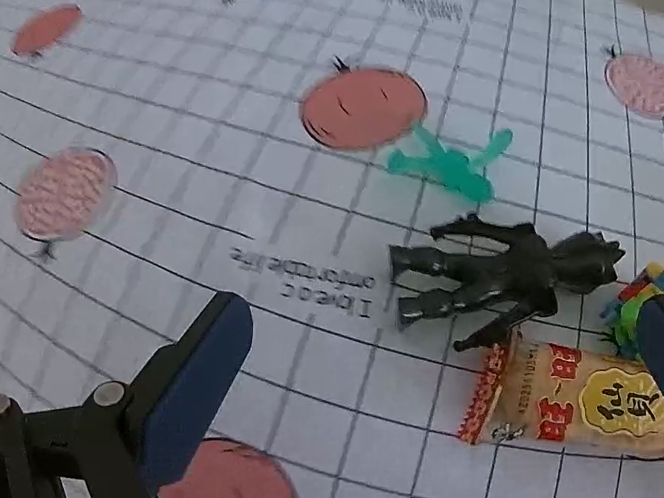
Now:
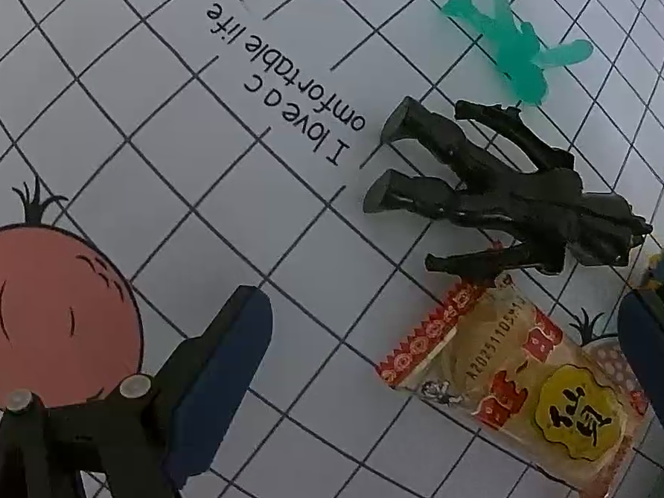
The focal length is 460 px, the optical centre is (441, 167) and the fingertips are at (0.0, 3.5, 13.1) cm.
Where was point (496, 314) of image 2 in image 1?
[521, 362]
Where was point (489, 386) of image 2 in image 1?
[539, 413]
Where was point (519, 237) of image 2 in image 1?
[514, 299]
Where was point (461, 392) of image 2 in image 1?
[520, 426]
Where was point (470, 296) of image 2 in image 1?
[501, 359]
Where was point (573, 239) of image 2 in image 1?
[556, 281]
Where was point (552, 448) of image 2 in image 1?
[616, 437]
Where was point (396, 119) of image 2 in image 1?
[390, 265]
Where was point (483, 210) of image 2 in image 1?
[478, 295]
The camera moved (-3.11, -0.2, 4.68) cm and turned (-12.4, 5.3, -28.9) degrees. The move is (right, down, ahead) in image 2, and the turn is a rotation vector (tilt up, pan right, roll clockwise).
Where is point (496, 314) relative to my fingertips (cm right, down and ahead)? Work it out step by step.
In image 1: (521, 362)
Lens distortion: noticeable, but triangulation still works here
Without the rotation = (521, 362) rotated by (12.4, -5.3, 28.9) degrees = (402, 259)
Shift in x = 402 - 496 = -94 px
Pixels from centre = 402 - 441 = -39 px
Depth = (focal length · move right - pixels from centre · move ahead) / shift = (460 · (-3.11) - (-39) · 4.68) / (-94) = (-1430.6 - (-182.52)) / (-94) = -1248.08 / (-94) = 13.3 cm
Right of the camera ≈ 1.7 cm
Down from the camera ≈ 4.4 cm
From the fingertips = (right, down, depth) - fingertips = (1.7, 4.4, 13.3) - (0.0, 3.5, 13.1) = (1.7, 0.9, 0.2) cm
Would closing now pinch that exact spot? yes
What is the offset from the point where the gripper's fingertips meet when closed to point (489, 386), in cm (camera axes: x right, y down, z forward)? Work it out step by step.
In image 1: (539, 413)
Lens distortion: too large to triangulate
Estimated depth ≈ 11.8 cm
Right of the camera ≈ 1.3 cm
Down from the camera ≈ 6.1 cm
From the fingertips = (right, down, depth) - fingertips = (1.3, 6.1, 11.8) - (0.0, 3.5, 13.1) = (1.3, 2.6, -1.3) cm
Would closing now pinch that exact spot? no
